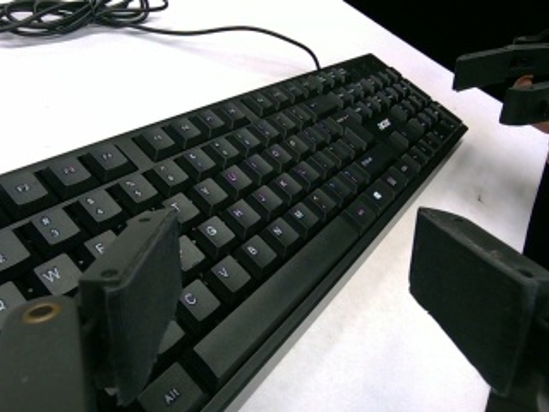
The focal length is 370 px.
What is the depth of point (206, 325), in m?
0.145
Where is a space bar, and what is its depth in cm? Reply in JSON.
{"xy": [223, 349], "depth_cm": 13.9}
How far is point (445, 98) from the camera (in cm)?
43.0
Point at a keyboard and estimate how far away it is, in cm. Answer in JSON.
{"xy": [287, 167], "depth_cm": 22.2}
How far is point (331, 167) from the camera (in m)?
0.233
